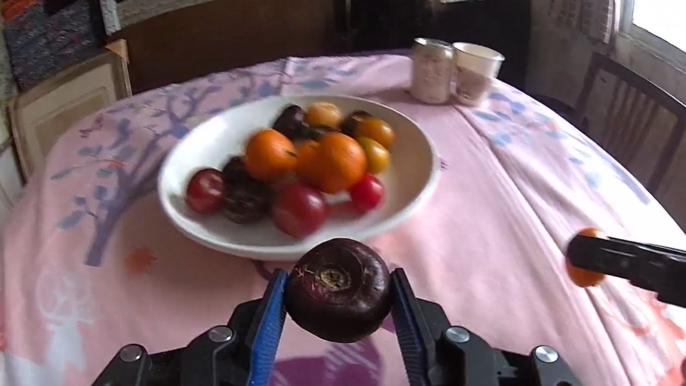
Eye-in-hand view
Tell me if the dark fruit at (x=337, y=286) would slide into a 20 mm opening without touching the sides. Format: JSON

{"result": false}

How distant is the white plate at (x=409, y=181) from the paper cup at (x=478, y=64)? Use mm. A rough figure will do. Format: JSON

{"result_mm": 238}

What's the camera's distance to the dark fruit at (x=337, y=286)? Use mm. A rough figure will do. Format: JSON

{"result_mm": 107}

